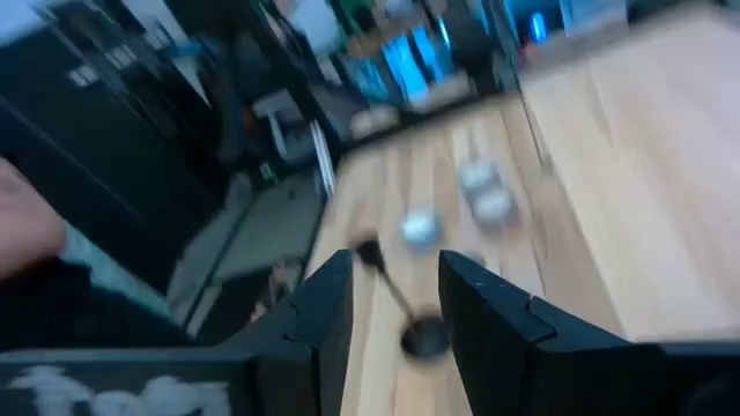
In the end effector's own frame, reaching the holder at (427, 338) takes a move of 2 inches to the right, 9 inches down and 10 inches forward.
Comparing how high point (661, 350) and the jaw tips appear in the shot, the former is lower.
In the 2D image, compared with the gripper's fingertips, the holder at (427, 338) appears lower.
